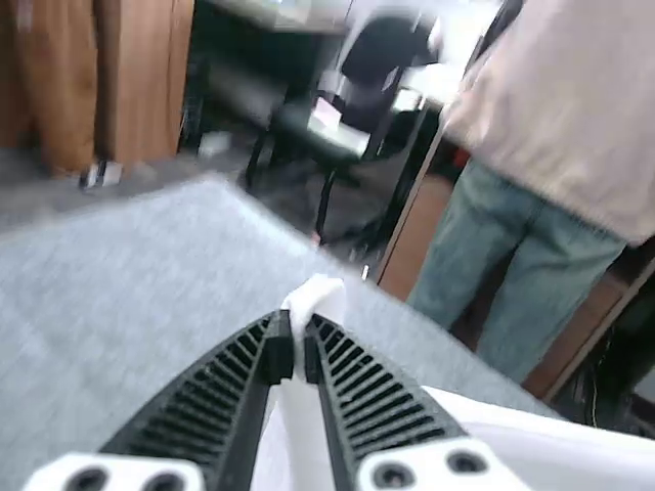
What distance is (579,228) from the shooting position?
813 millimetres

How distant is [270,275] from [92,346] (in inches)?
7.56

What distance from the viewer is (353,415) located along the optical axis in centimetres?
8.8

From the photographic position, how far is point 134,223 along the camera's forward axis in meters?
0.513

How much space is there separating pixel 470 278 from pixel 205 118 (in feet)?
5.526

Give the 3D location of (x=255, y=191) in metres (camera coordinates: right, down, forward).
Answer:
(-0.268, -0.219, 2.034)

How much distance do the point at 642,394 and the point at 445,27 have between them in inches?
56.34

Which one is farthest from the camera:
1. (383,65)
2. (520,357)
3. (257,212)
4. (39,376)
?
(383,65)

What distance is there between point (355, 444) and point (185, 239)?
1.513 feet

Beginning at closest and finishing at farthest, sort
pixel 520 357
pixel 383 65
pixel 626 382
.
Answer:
pixel 520 357, pixel 626 382, pixel 383 65

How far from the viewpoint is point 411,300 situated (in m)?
1.064

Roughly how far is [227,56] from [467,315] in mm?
1617

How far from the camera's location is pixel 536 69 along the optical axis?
75.6 cm

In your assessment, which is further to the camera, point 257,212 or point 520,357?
point 520,357

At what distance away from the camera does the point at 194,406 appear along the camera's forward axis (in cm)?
9.1

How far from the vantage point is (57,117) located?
1.530m

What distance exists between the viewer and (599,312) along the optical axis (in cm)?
105.9

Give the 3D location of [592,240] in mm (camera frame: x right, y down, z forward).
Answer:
(478, -2, 813)

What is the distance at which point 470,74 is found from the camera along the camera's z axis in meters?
0.910

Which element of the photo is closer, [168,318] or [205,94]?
[168,318]

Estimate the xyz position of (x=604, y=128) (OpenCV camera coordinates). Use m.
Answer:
(0.449, -0.177, 0.730)

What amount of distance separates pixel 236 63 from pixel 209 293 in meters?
1.871

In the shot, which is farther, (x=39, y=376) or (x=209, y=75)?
(x=209, y=75)
